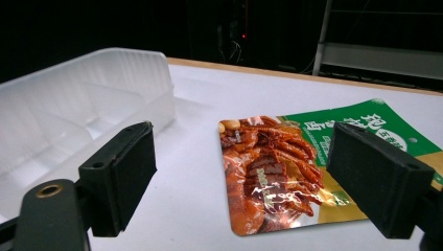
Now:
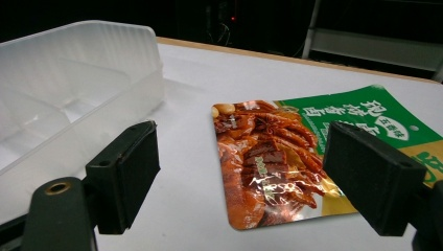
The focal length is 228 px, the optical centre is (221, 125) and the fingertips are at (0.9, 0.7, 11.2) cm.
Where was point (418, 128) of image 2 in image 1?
[417, 140]
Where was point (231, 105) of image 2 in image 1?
[236, 120]
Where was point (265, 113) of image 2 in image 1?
[268, 128]
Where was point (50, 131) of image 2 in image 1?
[75, 147]
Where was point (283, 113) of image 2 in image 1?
[285, 128]
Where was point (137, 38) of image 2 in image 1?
[151, 62]
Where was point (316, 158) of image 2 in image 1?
[314, 169]
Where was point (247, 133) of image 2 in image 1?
[250, 147]
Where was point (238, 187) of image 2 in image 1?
[241, 197]
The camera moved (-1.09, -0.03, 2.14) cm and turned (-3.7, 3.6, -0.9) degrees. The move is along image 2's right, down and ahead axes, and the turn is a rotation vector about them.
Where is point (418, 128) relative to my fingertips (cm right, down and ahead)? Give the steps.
In image 1: (417, 140)
Lens distortion: small
With the camera's turn undone = (417, 140) rotated by (3.7, -3.6, 0.9) degrees = (393, 128)
Disparity in x = 393 − 418 = -25 px
Pixels from centre = 393 − 221 = 172 px
Depth = (focal length × move right − pixels from centre × move ahead) ÷ disparity = (228 × (-1.09) − 172 × 2.14) ÷ (-25) = (-248.52 − 368.08) ÷ (-25) = -616.6 ÷ (-25) = 24.7 cm
Right of the camera ≈ 21.6 cm
Down from the camera ≈ 0.3 cm
From the fingertips = (right, down, depth) − fingertips = (21.6, 0.3, 24.7) − (0.9, 0.7, 11.2) = (20.7, -0.4, 13.5) cm
Between the fingers? no
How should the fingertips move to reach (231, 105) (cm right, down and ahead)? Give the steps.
In image 1: (236, 120)
Lens distortion: small
With the camera's turn undone = (236, 120) rotated by (3.7, -3.6, 0.9) degrees = (222, 105)
Disparity in x = 222 − 231 = -9 px, too small to triangulate
Estimated depth ≈ 29.1 cm
Right of the camera = (x − centre x) × depth ÷ focal length = (231 − 221) × 29.1 ÷ 228 = 1.3 cm
Down from the camera = (y − centre y) × depth ÷ focal length = (105 − 125) × 29.1 ÷ 228 = -2.6 cm
From the fingertips = (right, down, depth) − fingertips = (1.3, -2.6, 29.1) − (0.9, 0.7, 11.2) = (0.4, -3.3, 17.9) cm
Between the fingers? no
